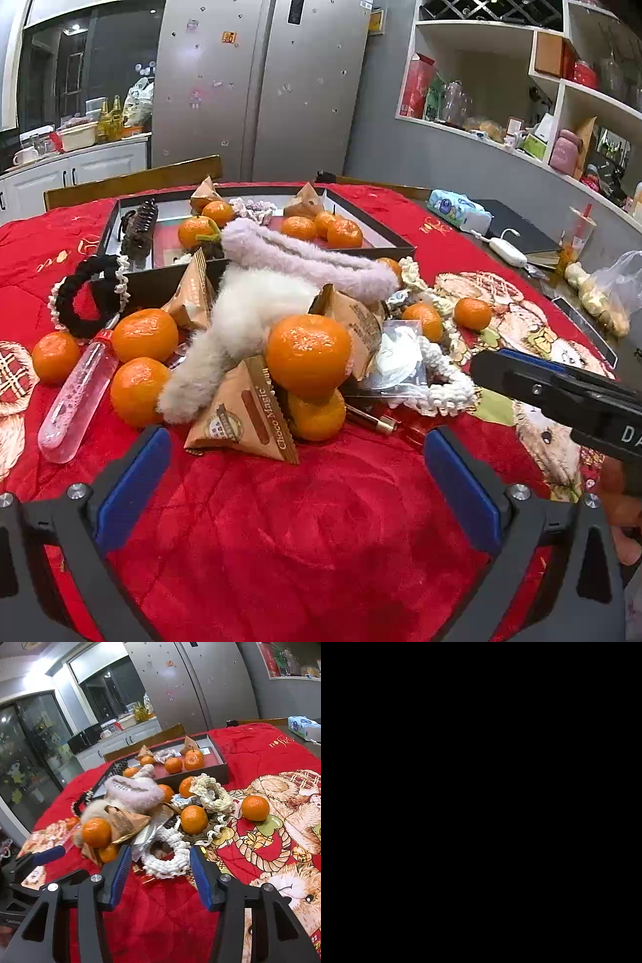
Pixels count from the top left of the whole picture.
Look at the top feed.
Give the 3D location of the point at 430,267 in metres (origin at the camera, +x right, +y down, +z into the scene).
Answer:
(0.144, -0.070, 0.375)

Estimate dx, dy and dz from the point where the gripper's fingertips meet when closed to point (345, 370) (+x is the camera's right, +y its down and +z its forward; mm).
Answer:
(22, -19, 12)

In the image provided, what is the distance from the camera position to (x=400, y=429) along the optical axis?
0.177 meters

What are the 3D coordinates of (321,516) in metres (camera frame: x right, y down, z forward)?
(0.002, 0.094, 0.125)

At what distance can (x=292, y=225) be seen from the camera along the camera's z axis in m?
0.313

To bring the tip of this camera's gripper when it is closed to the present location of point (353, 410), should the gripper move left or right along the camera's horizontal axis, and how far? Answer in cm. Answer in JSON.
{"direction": "right", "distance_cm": 3.1}

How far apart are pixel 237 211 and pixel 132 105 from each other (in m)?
1.582

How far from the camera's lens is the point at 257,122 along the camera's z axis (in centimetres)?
105.9

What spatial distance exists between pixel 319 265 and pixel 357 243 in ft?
0.464

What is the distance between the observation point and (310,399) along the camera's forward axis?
14.5cm

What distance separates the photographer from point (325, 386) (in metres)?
0.138

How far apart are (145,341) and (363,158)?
1.430m

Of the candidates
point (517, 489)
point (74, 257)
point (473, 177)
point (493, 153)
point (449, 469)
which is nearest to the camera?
point (517, 489)

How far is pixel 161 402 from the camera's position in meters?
0.127

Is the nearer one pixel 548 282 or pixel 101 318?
pixel 101 318

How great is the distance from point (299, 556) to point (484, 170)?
1.078 meters

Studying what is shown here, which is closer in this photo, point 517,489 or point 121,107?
point 517,489

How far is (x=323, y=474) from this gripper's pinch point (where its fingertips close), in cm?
4.4

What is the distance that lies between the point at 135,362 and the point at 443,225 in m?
0.565

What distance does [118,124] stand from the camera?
108.7cm

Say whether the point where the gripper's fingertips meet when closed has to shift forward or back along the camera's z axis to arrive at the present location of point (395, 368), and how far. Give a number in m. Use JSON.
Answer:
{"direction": "forward", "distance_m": 0.048}

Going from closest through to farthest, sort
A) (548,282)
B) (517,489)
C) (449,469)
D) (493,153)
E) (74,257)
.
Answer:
(517,489) → (449,469) → (74,257) → (548,282) → (493,153)

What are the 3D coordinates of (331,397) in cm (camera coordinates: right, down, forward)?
(0.6, 3.9, 15.2)

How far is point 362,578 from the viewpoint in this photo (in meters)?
0.100

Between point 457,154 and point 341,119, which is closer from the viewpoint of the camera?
point 457,154

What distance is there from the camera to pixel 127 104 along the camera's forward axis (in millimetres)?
1080

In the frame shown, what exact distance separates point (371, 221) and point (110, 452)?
0.366m
